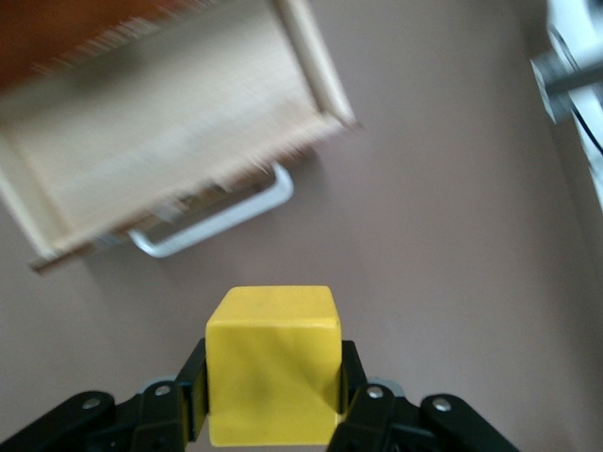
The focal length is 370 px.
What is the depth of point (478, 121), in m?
0.54
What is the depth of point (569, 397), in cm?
62.0
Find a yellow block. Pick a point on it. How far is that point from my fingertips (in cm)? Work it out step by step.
Where the fingertips would meet: pixel (279, 360), depth ≈ 16.4 cm
Yellow block: pixel (273, 338), depth ≈ 13.4 cm
Forward = object depth − fingertip depth = 13.4 − 16.4 = -3.0 cm
Right of the fingertips ≈ 0.0 cm
Down from the fingertips ≈ -1.9 cm
Distance = √(forward² + right² + down²) = √((-3.0)² + 0.0² + (-1.9)²) = 3.6 cm
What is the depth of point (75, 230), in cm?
38.2
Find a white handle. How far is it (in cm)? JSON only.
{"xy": [279, 192], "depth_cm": 37.9}
